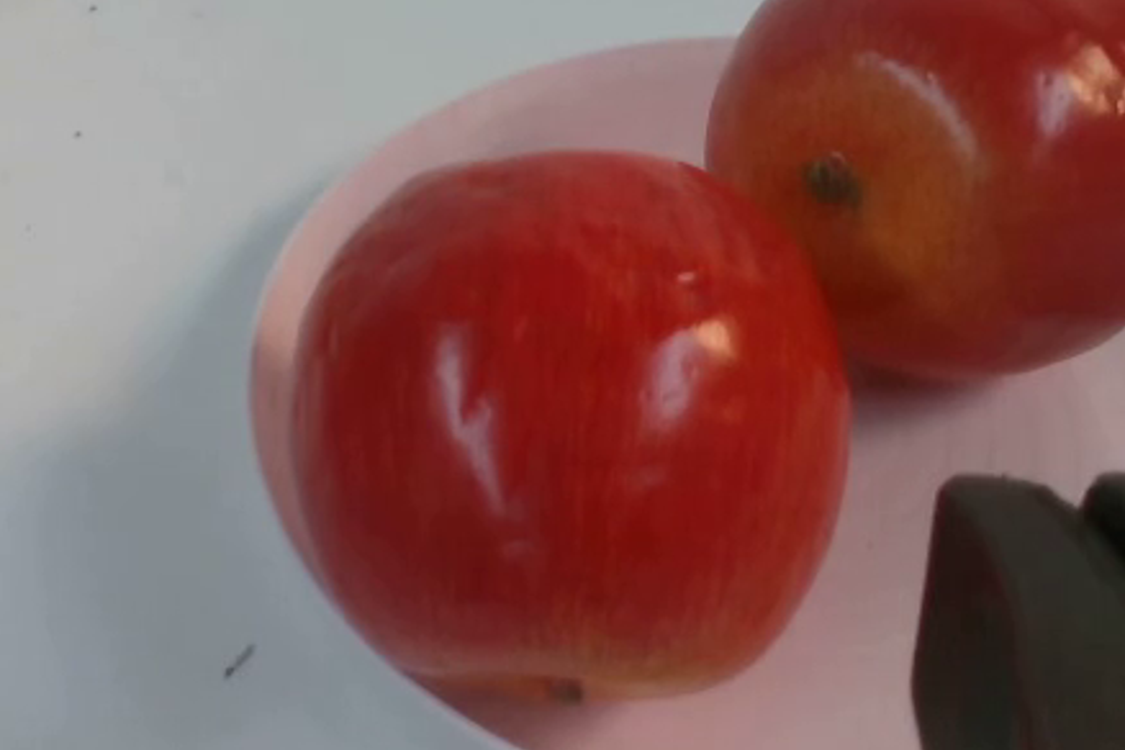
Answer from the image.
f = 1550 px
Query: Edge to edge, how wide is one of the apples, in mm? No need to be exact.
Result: 75
